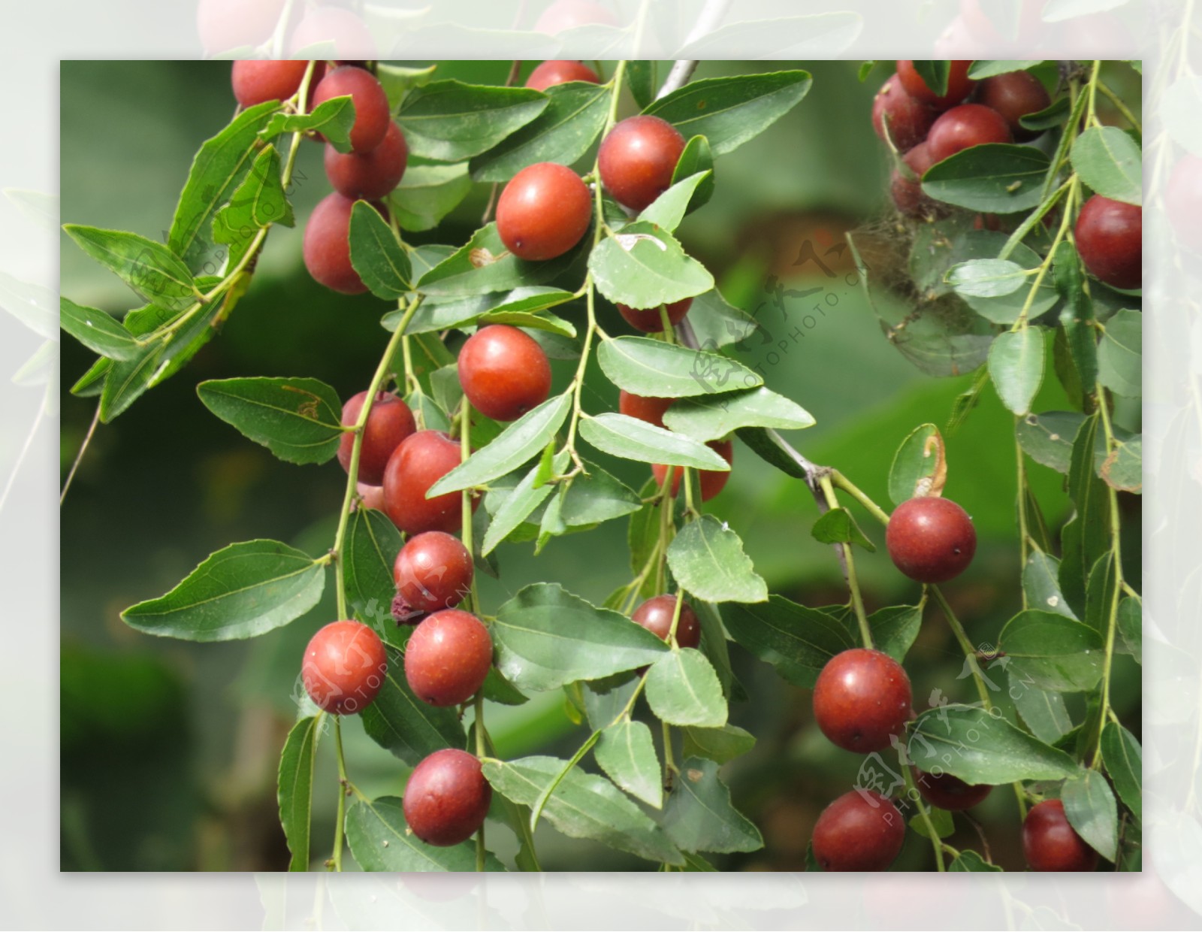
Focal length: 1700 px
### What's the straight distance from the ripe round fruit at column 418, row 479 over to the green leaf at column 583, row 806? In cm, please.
7.8 centimeters

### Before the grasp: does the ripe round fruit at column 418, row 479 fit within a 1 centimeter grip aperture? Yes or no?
no

